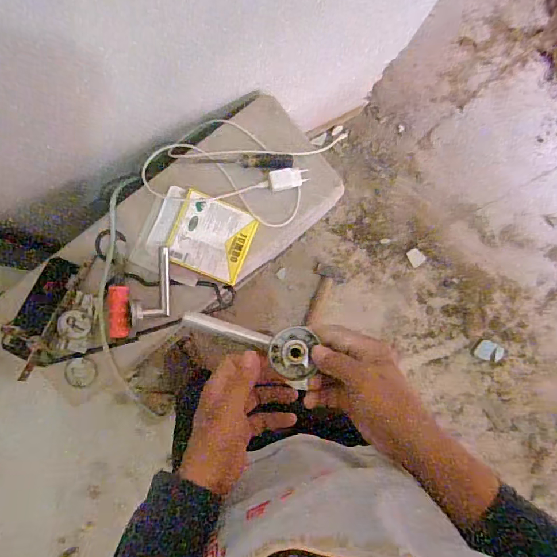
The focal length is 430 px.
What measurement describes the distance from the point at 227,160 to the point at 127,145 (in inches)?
7.37

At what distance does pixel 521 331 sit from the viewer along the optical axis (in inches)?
51.68

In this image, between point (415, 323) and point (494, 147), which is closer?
point (415, 323)

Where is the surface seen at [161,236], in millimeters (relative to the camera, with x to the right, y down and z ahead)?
(-204, -73, 747)

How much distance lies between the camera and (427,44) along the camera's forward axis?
1.345 metres

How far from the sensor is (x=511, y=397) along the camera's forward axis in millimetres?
1300

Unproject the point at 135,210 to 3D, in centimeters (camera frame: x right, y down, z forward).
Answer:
(-25.1, -12.0, 75.4)

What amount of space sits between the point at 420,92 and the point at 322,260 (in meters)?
0.637

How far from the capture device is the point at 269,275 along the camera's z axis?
4.116 ft

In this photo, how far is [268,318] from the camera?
125.3 centimetres

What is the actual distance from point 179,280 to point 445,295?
0.888 metres

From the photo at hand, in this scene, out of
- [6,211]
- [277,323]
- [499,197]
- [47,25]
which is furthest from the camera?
[499,197]

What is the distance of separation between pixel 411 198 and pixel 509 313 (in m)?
0.465

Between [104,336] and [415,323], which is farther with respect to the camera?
[415,323]

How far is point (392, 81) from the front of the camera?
1349 mm

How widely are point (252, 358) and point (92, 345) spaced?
39.4 centimetres

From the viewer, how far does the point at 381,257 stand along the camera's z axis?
130.9 centimetres

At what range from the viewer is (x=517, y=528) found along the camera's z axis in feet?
1.252

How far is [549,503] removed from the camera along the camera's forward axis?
1269 mm

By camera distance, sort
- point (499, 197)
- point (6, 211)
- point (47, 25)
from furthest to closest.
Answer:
point (499, 197), point (6, 211), point (47, 25)

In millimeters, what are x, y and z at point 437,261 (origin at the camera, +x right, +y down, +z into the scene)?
(490, -52, 1314)

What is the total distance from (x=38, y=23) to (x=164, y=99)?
0.711 ft

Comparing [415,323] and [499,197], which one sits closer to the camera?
[415,323]
